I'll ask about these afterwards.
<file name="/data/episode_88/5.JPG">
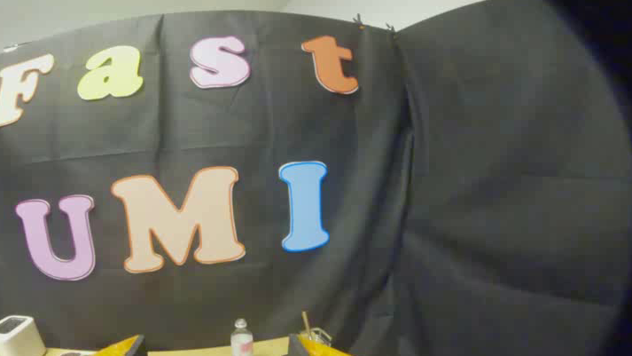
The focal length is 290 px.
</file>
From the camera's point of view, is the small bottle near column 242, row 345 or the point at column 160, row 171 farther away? My answer is the point at column 160, row 171.
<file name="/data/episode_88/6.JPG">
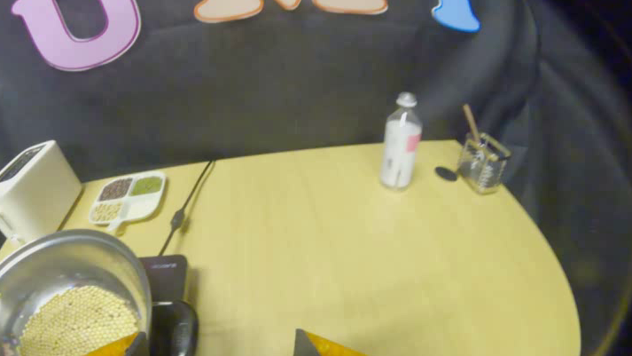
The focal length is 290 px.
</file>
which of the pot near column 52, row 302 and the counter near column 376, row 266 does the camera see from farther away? The counter is farther.
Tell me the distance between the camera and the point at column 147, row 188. The point at column 147, row 188 sits about 19.4 inches away.
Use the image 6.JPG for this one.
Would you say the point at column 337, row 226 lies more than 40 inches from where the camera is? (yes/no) No.
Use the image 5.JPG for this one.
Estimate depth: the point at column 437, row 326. 33.5 inches from the camera.
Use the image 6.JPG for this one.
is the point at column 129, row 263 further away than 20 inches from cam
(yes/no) No.
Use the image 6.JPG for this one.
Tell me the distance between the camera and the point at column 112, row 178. That's 20.8 inches.
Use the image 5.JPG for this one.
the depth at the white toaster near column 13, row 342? That's 11.5 inches.
